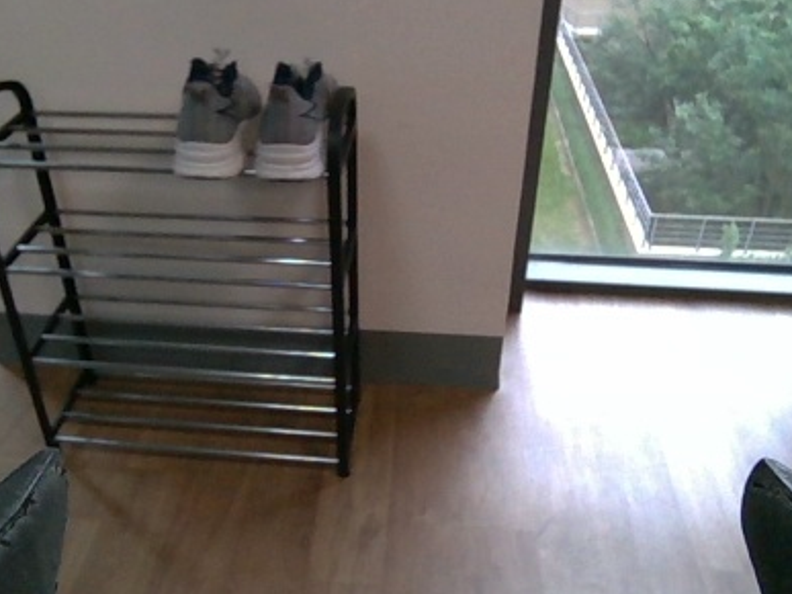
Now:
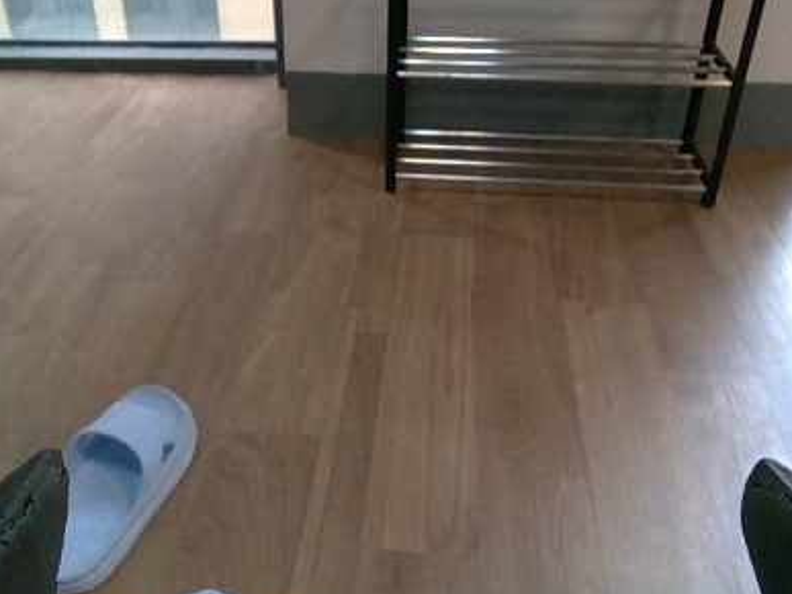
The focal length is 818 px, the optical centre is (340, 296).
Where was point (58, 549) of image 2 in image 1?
on the gripper
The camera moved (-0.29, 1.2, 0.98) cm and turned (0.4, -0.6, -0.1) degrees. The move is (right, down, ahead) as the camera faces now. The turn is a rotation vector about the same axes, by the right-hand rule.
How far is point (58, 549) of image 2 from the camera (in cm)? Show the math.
In image 1: it moves with the camera, so can't triangulate
Estimated depth: about 9.7 cm
